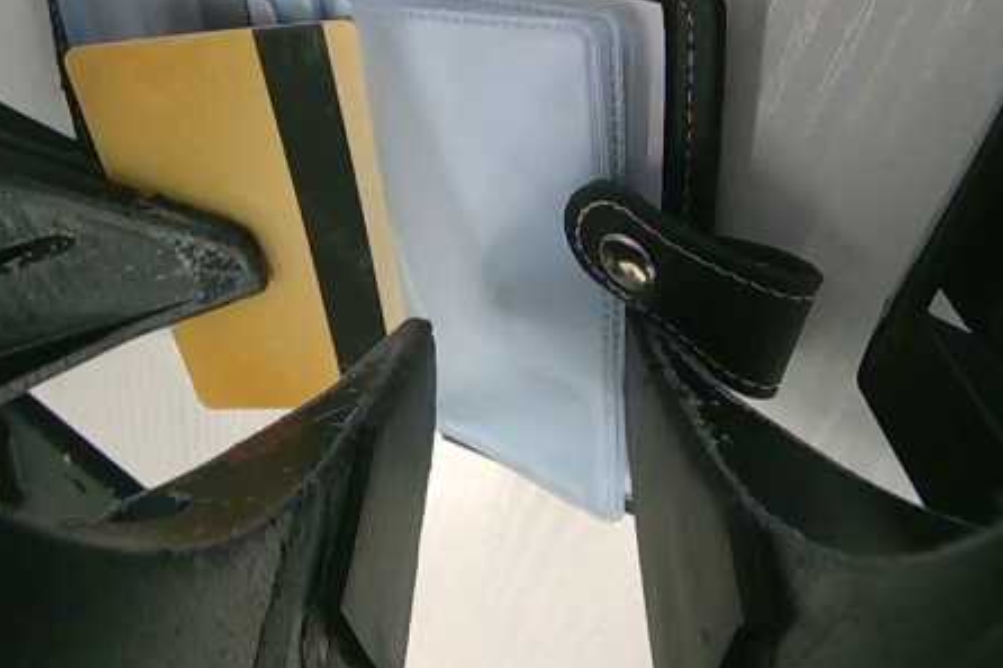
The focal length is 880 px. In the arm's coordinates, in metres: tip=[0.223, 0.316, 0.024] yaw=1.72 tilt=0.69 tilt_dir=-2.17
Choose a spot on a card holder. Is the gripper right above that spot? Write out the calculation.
Card holder: at (531, 79)
Going straight down, the gripper lands at: (547, 321)
Error right in the image ~ -0.003 m
Error up in the image ~ 0.043 m
Image right, in the arm's axes = (cos(yaw), sin(yaw)) = (cos(1.72), sin(1.72)) = (-0.149, 0.989)
Image up, in the arm's axes = (-sin(yaw), cos(yaw)) = (-0.989, -0.149)
Move = error right * image right + error up * image up = -0.003 * (-0.149, 0.989) + 0.043 * (-0.989, -0.149) = (-0.042, -0.009) m
New position = tip + move = (0.223, 0.316) + (-0.042, -0.009) = (0.181, 0.307) m
Length of the move = sqrt((-0.042)**2 + (-0.009)**2) = 0.043 m
Lined up (within 0.02 m)? 0.043 >= 0.02, so no
